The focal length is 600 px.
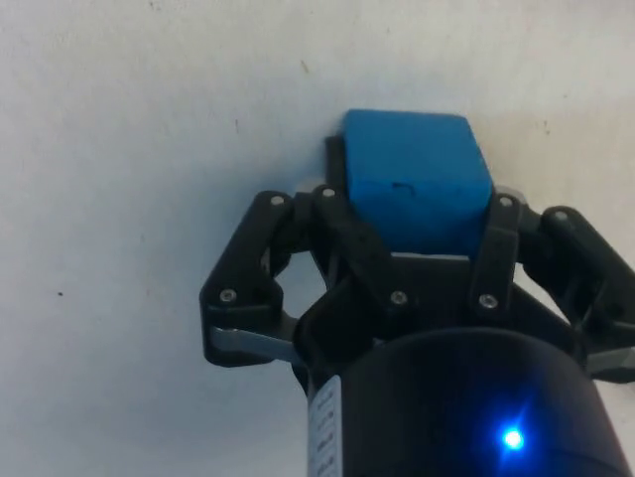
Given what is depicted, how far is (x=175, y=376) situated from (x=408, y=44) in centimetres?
22.3

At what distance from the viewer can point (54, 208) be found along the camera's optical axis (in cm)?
26.6

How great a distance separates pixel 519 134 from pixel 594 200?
5.5 centimetres

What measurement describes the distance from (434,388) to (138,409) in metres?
0.293

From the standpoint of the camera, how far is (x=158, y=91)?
0.766 ft

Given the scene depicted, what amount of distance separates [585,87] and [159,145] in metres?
0.173

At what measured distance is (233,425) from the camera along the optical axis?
0.381 meters

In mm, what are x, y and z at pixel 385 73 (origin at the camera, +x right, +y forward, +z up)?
(25, 234, 68)

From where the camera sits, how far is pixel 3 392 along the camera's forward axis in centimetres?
34.8

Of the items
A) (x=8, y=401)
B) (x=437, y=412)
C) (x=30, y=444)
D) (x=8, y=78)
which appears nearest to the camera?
(x=437, y=412)

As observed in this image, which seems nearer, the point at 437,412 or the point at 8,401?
the point at 437,412

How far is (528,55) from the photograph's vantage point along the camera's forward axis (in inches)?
9.16

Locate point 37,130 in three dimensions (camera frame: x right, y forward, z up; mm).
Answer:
(-112, 242, 47)

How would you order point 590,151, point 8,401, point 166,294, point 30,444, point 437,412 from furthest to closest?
point 30,444 → point 8,401 → point 166,294 → point 590,151 → point 437,412

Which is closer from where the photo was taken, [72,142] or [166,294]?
[72,142]

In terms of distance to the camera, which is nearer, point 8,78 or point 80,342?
point 8,78

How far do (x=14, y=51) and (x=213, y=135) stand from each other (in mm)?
77

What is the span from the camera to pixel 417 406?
0.110m

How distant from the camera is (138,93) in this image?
23.4 centimetres

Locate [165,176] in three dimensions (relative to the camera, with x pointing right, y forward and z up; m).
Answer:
(-0.066, 0.258, 0.031)

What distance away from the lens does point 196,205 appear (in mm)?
269

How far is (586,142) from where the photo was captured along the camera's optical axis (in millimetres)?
258

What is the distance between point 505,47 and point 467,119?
31 millimetres
